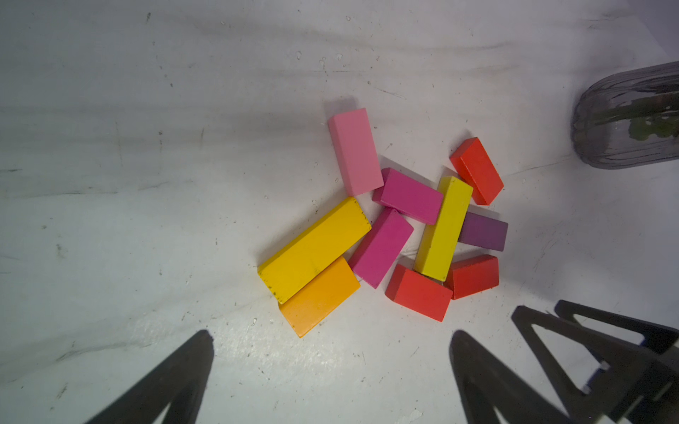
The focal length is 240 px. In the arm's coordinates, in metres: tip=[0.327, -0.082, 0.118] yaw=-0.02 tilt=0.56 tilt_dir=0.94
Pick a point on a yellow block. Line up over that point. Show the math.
Yellow block: at (300, 261)
Going straight down, the gripper lands at: (295, 280)
Gap right in the image ≈ 0.004 m
Gap up in the image ≈ 0.013 m
Image right, in the arm's axes = (cos(yaw), sin(yaw)) = (cos(-0.02), sin(-0.02)) = (1.000, -0.020)
Image up, in the arm's axes = (-sin(yaw), cos(yaw)) = (0.020, 1.000)
Move = gap right * image right + gap up * image up = 0.004 * (1.000, -0.020) + 0.013 * (0.020, 1.000) = (0.004, 0.013) m
New position = tip + move = (0.327, -0.082) + (0.004, 0.013) = (0.331, -0.069) m
Distance to move = sqrt(0.004^2 + 0.013^2) = 0.014 m
Lined up to begin with (within 0.02 m)? 0.014 < 0.02, so yes
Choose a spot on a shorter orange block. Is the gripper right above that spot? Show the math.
Shorter orange block: at (305, 310)
Going straight down, the gripper lands at: (295, 280)
Gap right in the image ≈ 0.007 m
Gap up in the image ≈ -0.022 m
Image right, in the arm's axes = (cos(yaw), sin(yaw)) = (cos(-0.02), sin(-0.02)) = (1.000, -0.020)
Image up, in the arm's axes = (-sin(yaw), cos(yaw)) = (0.020, 1.000)
Move = gap right * image right + gap up * image up = 0.007 * (1.000, -0.020) + (-0.022) * (0.020, 1.000) = (0.007, -0.022) m
New position = tip + move = (0.327, -0.082) + (0.007, -0.022) = (0.334, -0.104) m
Distance to move = sqrt(0.007^2 + (-0.022)^2) = 0.023 m
Lined up (within 0.02 m)? 0.023 >= 0.02, so no
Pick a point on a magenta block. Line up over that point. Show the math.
Magenta block: at (378, 251)
Going straight down, the gripper lands at: (295, 280)
Gap right in the image ≈ 0.068 m
Gap up in the image ≈ 0.016 m
Image right, in the arm's axes = (cos(yaw), sin(yaw)) = (cos(-0.02), sin(-0.02)) = (1.000, -0.020)
Image up, in the arm's axes = (-sin(yaw), cos(yaw)) = (0.020, 1.000)
Move = gap right * image right + gap up * image up = 0.068 * (1.000, -0.020) + 0.016 * (0.020, 1.000) = (0.068, 0.015) m
New position = tip + move = (0.327, -0.082) + (0.068, 0.015) = (0.395, -0.067) m
Distance to move = sqrt(0.068^2 + 0.015^2) = 0.070 m
Lined up to begin with (within 0.02 m)? 0.070 >= 0.02, so no
